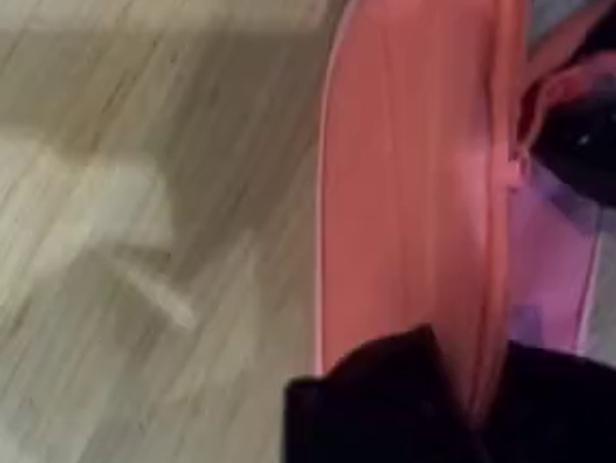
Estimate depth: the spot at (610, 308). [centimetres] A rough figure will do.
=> The camera is 28 centimetres from the spot at (610, 308).
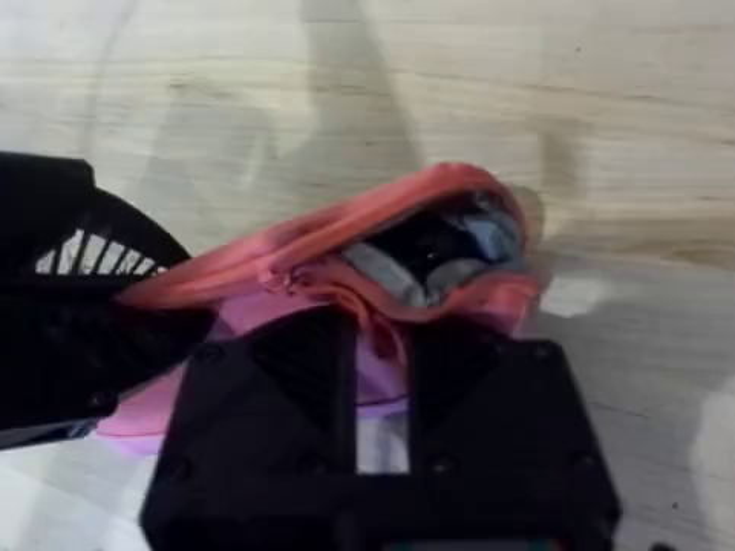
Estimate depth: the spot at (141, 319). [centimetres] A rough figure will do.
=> The camera is 20 centimetres from the spot at (141, 319).
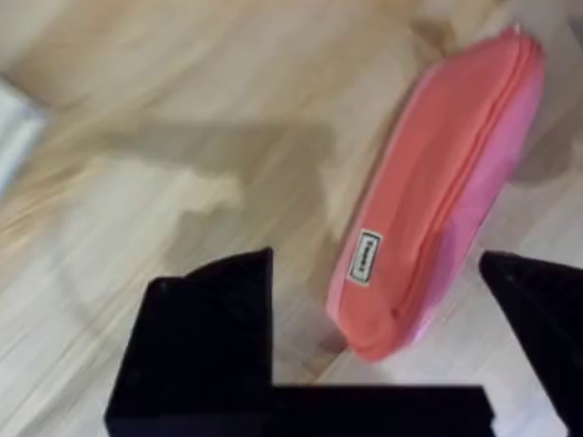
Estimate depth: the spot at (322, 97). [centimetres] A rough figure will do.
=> The camera is 34 centimetres from the spot at (322, 97).
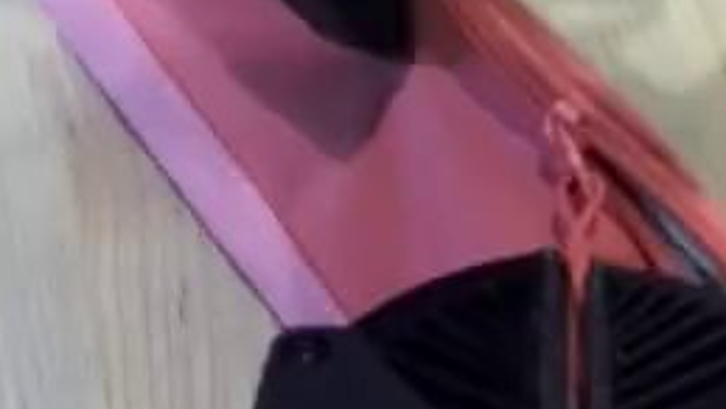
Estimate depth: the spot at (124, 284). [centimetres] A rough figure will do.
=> The camera is 28 centimetres from the spot at (124, 284).
